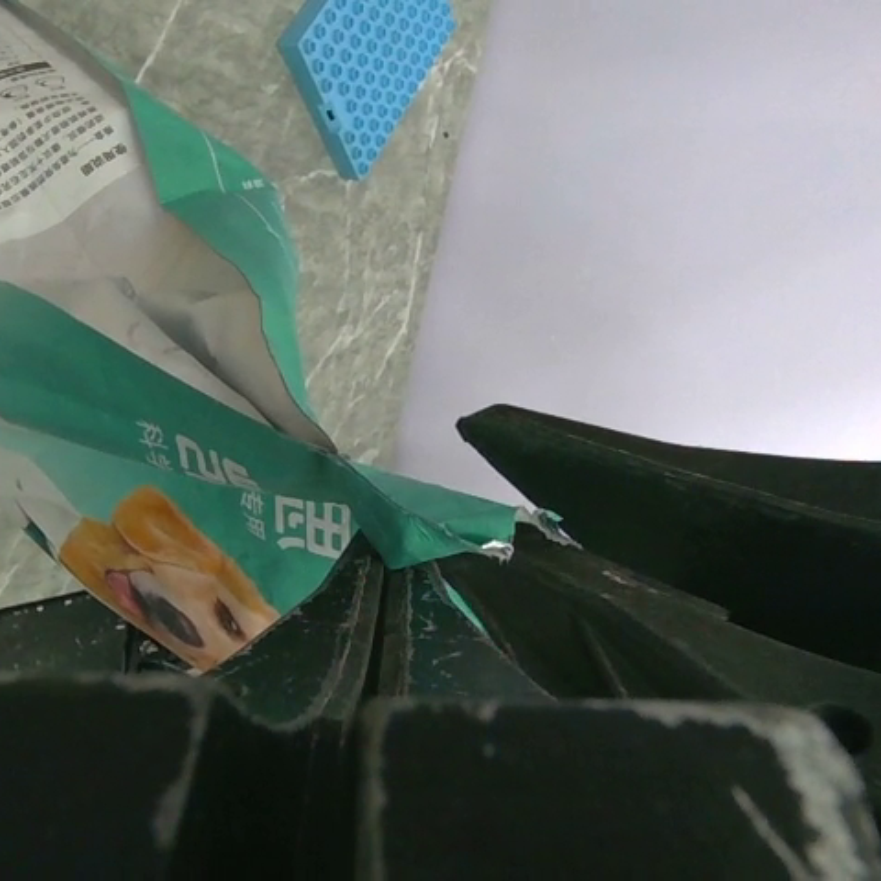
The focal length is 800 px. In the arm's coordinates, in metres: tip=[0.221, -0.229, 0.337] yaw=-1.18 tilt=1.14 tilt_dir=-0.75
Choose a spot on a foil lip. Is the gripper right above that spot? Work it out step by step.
Foil lip: at (457, 533)
Where the gripper would land: (393, 538)
Gap right in the image ~ 0.000 m
Gap up in the image ~ 0.005 m
Image right, in the arm's axes = (cos(yaw), sin(yaw)) = (cos(-1.18), sin(-1.18)) = (0.381, -0.925)
Image up, in the arm's axes = (-sin(yaw), cos(yaw)) = (0.925, 0.381)
Move = gap right * image right + gap up * image up = 0.000 * (0.381, -0.925) + 0.005 * (0.925, 0.381) = (0.005, 0.002) m
New position = tip + move = (0.221, -0.229) + (0.005, 0.002) = (0.226, -0.227) m
Distance to move = sqrt(0.005**2 + 0.002**2) = 0.005 m
Lined up (within 0.02 m)? 0.005 < 0.02, so yes
